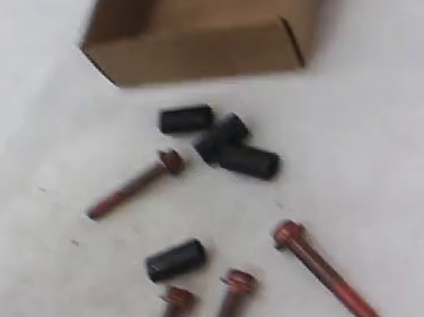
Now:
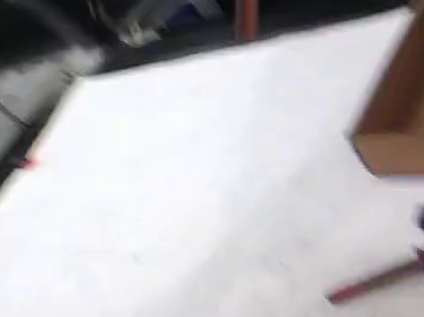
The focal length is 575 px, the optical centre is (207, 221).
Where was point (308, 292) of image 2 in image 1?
[70, 213]
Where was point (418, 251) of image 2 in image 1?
[162, 155]
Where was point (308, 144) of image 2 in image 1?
[49, 59]
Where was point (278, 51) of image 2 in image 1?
out of view
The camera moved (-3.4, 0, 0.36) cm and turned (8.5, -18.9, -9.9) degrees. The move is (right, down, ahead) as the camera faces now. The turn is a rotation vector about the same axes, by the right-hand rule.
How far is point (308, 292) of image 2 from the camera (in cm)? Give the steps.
Match in image 1: (70, 213)
Lens distortion: small
Without the rotation = (70, 213) rotated by (-8.5, 18.9, 9.9) degrees = (257, 292)
Disparity in x = 257 - 308 = -51 px
Pixels from centre = 257 - 207 = 50 px
Depth = (focal length * move right - pixels from centre * move ahead) / disparity = (575 * (-3.4) - 50 * 0.36) / (-51) = (-1955 - 18) / (-51) = -1973 / (-51) = 38.7 cm
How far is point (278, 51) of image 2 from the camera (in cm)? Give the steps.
Match in image 1: out of view, so can't triangulate
Estimated depth: about 58.1 cm
